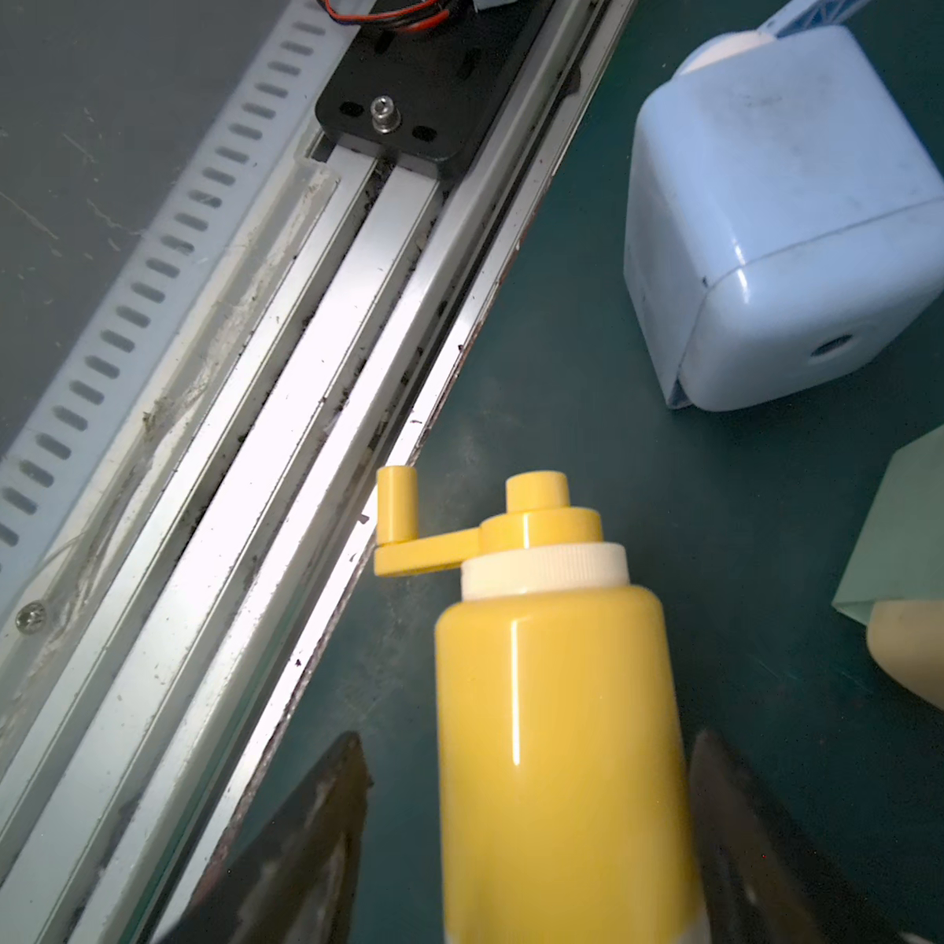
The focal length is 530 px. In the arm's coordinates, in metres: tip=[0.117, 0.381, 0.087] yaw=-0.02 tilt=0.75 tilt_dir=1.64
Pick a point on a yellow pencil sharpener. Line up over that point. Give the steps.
Yellow pencil sharpener: at (560, 824)
Going straight down, the gripper lands at: (518, 763)
Gap right in the image ≈ 0.007 m
Gap up in the image ≈ -0.007 m
Image right, in the arm's axes = (cos(yaw), sin(yaw)) = (cos(-0.02), sin(-0.02)) = (1.000, -0.020)
Image up, in the arm's axes = (-sin(yaw), cos(yaw)) = (0.020, 1.000)
Move = gap right × image right + gap up × image up = 0.007 × (1.000, -0.020) + (-0.007) × (0.020, 1.000) = (0.007, -0.007) m
Target = tip + move = (0.117, 0.381) + (0.007, -0.007) = (0.124, 0.374) m
Length of the move = √(0.007² + (-0.007)²) = 0.010 m
Lined up already (within 0.02 m)? 0.010 < 0.02, so yes
